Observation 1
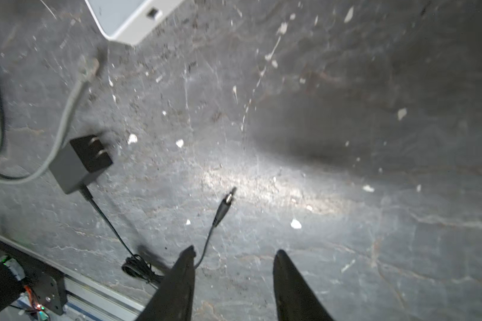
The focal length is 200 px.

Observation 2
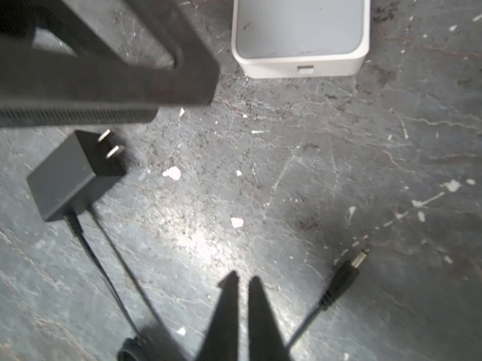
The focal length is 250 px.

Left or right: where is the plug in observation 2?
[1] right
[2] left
2
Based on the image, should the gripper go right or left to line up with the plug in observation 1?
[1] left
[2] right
1
